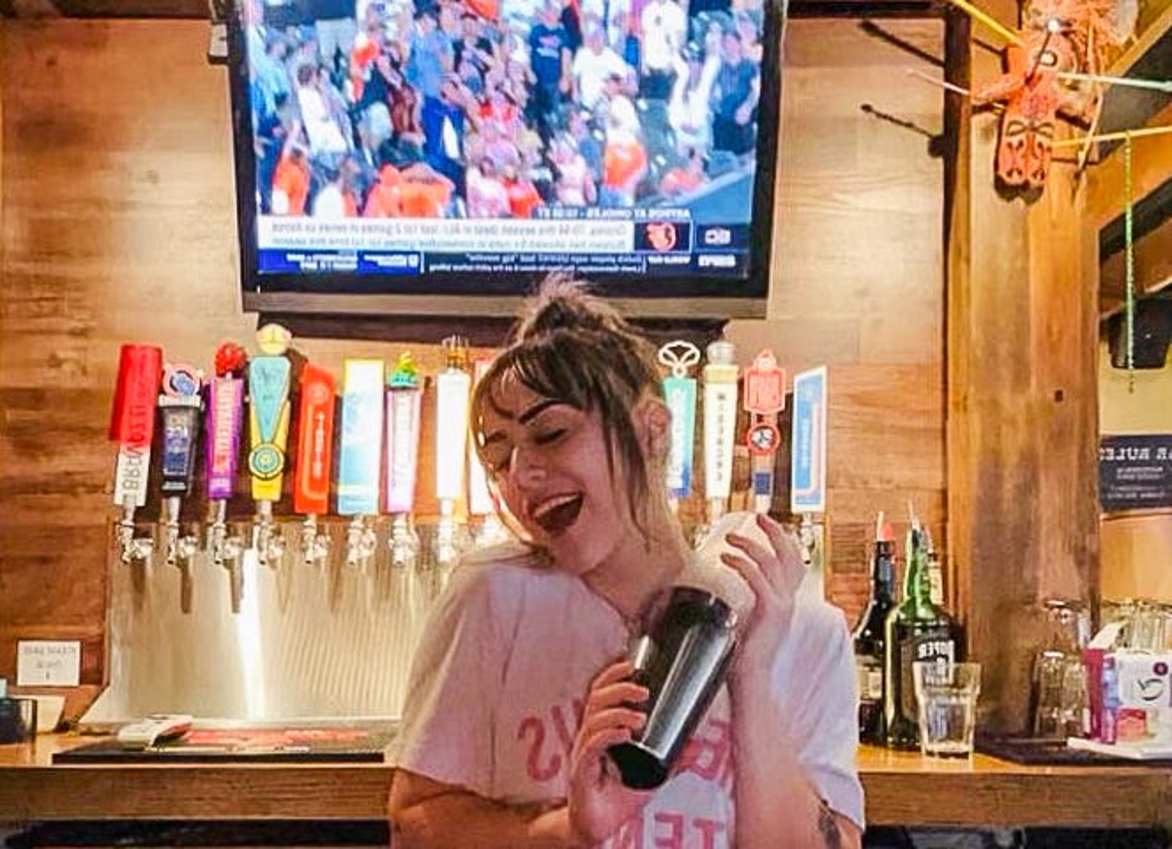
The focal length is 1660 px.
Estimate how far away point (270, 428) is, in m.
2.68
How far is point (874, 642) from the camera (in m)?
2.60
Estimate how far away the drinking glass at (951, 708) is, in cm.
236.9
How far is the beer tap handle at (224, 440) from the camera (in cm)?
268.9
